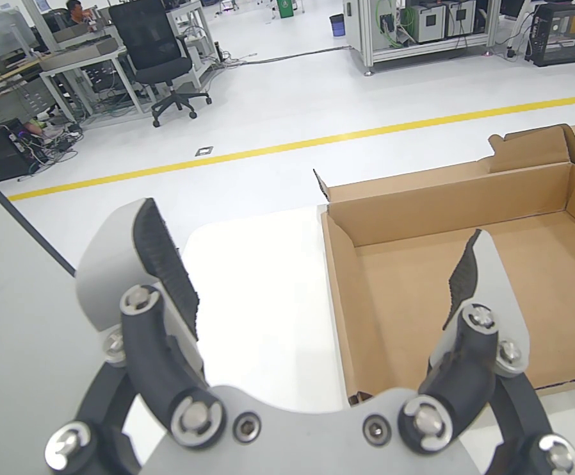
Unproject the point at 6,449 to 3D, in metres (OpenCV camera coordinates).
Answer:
(-0.384, 0.289, 0.422)

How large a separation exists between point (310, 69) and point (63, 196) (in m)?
2.553

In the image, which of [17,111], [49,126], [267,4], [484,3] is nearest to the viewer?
[484,3]

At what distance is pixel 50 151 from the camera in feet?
10.072

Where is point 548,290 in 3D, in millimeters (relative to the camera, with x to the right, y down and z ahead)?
(272, 56, 296)

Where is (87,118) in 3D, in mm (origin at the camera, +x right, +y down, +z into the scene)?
(-2346, -1389, 3566)

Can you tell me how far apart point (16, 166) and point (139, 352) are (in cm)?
364.9

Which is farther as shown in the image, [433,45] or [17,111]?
[17,111]

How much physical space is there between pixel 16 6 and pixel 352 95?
3697 mm

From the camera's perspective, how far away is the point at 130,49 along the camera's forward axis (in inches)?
105.64

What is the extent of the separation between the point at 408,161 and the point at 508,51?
6.230 ft

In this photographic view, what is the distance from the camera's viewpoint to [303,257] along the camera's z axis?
0.424 metres

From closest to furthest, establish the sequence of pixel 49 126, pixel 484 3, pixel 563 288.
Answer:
pixel 563 288, pixel 484 3, pixel 49 126

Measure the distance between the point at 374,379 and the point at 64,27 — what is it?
505.2cm

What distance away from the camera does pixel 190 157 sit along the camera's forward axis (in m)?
2.310

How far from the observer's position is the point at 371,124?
6.836 feet

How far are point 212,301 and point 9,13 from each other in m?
4.331

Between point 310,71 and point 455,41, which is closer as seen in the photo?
point 455,41

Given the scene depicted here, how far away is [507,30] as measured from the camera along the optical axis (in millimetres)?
2503

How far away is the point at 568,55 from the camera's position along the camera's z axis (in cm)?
215.9

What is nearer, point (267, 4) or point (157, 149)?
point (157, 149)

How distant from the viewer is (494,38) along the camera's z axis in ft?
8.159

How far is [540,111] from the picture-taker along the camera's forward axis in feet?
5.792
